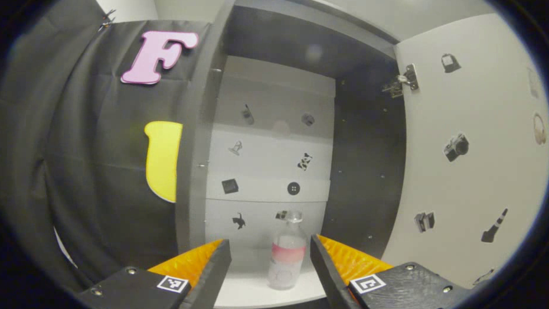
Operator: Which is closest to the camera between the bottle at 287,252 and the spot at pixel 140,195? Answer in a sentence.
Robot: Between the bottle at 287,252 and the spot at pixel 140,195, the one that comes first in depth is the bottle at 287,252.
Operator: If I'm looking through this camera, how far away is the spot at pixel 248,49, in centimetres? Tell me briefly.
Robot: The spot at pixel 248,49 sits 43.0 centimetres from the camera.
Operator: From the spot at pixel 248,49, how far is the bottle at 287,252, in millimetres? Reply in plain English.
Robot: Straight-line distance, the spot at pixel 248,49 to the bottle at 287,252: 547 millimetres.
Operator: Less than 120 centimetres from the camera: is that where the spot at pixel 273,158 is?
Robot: Yes.
